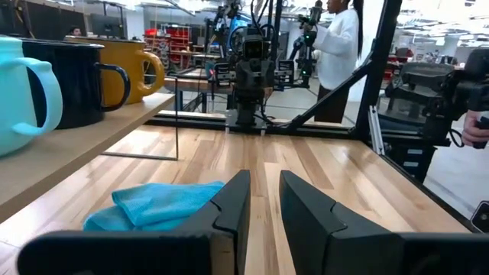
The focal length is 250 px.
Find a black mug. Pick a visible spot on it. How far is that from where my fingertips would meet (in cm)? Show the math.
Where the fingertips would meet: at (269, 182), depth: about 11.0 cm
Black mug: at (73, 57), depth: about 25.4 cm
Ahead = object depth - fingertip depth = 25.4 - 11.0 = 14.4 cm
Right of the fingertips: about -18.9 cm
Down from the fingertips: about -10.4 cm
Distance = sqrt(ahead^2 + right^2 + down^2) = sqrt(14.4^2 + (-18.9)^2 + (-10.4)^2) = 25.9 cm
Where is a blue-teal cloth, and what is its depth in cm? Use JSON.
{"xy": [155, 205], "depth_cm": 32.3}
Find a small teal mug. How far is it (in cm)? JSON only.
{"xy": [19, 130], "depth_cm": 19.1}
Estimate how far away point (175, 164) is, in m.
0.530
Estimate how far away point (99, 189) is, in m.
0.422
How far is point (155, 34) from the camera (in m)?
5.112
